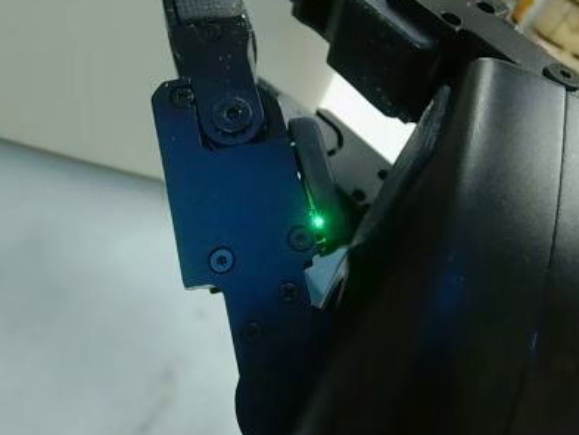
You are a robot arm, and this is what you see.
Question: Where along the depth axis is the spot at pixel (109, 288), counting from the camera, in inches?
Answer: Roughly 10.1 in.

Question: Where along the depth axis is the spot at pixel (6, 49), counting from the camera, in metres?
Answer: Roughly 0.252 m.

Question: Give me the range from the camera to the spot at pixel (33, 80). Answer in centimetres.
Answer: Roughly 26.6 cm.

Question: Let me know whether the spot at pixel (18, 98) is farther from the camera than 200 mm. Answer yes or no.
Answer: Yes.

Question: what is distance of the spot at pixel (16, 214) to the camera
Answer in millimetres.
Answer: Roughly 264 mm.

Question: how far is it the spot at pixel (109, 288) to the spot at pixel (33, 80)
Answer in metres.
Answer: Roughly 0.130 m.

